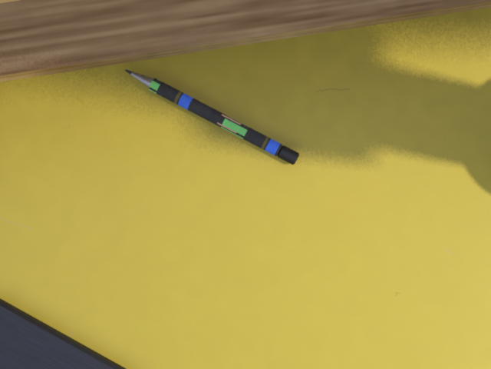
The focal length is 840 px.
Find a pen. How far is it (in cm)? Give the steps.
Location: (217, 118)
Endpoints: (125, 69), (296, 159)
Size in the image = √((296 − 125)² + (159 − 69)²) = 193 px
Physical size ≈ 12.7 cm
Depth = focal length × physical size / size in the image = 840 × 12.7 / 193 = 55.3 cm
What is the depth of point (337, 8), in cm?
53.9
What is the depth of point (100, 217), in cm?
54.6
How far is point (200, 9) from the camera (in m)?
0.538
